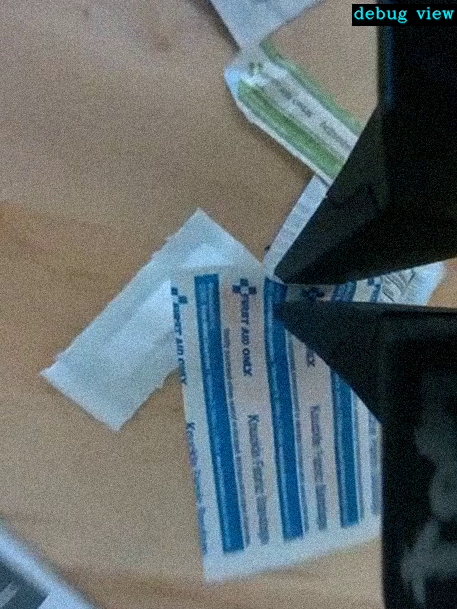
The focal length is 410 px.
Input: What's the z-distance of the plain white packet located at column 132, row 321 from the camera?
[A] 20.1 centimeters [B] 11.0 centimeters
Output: [B]
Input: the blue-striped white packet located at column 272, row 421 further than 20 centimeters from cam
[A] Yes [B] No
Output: [B]
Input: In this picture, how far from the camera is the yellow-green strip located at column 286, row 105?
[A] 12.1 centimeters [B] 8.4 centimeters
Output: [A]
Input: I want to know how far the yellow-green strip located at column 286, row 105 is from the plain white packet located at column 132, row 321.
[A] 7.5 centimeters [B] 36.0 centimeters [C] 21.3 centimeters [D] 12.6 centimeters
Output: [A]
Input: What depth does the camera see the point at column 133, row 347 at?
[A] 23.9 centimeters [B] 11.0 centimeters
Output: [B]
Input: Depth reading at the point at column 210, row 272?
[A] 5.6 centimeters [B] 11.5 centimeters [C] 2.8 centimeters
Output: [B]
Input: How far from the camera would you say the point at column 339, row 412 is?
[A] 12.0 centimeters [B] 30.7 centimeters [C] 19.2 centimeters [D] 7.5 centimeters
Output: [A]
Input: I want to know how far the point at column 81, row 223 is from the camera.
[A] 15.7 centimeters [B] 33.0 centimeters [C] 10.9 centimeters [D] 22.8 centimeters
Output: [C]
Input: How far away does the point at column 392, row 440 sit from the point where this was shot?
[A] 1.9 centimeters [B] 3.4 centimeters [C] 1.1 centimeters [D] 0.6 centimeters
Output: [B]
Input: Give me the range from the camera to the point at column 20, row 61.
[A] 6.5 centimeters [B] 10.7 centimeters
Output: [B]
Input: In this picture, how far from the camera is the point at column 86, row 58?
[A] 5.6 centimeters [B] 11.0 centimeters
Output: [B]
